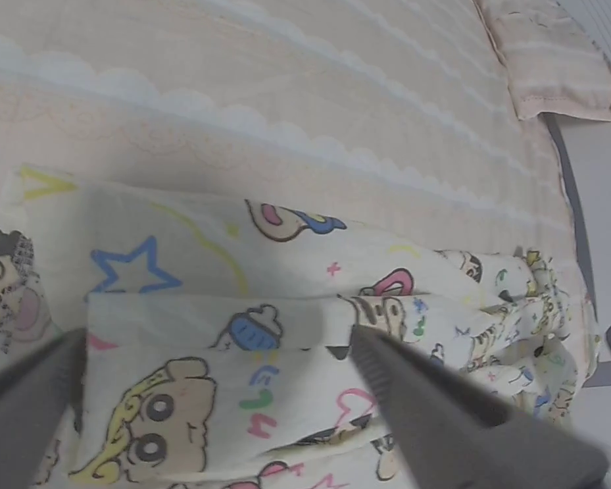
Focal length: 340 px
The z-distance from the camera to the point at (334,240) is 0.16 metres.
By my estimate, the point at (389,210) is 0.22 metres from the camera.
The straight-line distance between the point at (389,210) and the point at (154,336) is 0.17 metres.
The Euclidean distance from the point at (15,239) to the point at (133,449) measures 0.07 metres.
The z-distance from the camera to the point at (154,336) is 0.09 metres.
The range from the camera to the point at (133,449) is 0.09 metres.
From the lens, the point at (171,443) is about 0.09 metres away.
The range from the camera to the point at (243,382) is 0.11 metres.
